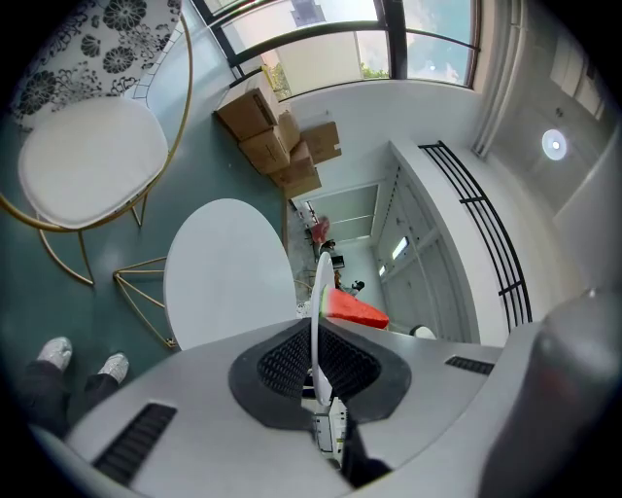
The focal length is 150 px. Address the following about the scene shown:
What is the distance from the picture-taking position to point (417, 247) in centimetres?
256.4

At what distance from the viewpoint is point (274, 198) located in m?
2.274

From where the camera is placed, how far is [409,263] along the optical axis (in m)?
3.338

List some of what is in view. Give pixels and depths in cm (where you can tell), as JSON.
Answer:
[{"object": "table", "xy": [223, 282], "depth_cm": 26.1}, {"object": "slice", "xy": [354, 312]}, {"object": "plate", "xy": [318, 282]}]

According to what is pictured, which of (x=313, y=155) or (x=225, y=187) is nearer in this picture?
(x=225, y=187)

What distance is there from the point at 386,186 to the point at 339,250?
10.442 ft

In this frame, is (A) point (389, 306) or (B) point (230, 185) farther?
(A) point (389, 306)

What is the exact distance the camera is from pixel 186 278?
178mm

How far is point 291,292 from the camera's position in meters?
0.568

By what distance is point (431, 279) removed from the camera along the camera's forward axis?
7.987 feet

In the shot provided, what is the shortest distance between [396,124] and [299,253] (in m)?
3.451

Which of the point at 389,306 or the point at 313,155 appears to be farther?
the point at 389,306

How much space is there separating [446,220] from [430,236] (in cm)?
59.3

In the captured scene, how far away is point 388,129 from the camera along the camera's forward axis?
211.2cm

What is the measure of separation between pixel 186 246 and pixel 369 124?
3.113m

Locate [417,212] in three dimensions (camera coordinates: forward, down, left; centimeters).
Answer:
(257.9, -71.8, -214.0)

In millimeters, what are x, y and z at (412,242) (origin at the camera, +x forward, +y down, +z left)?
(2678, -105, -2060)

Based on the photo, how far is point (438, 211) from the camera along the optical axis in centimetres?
160.2
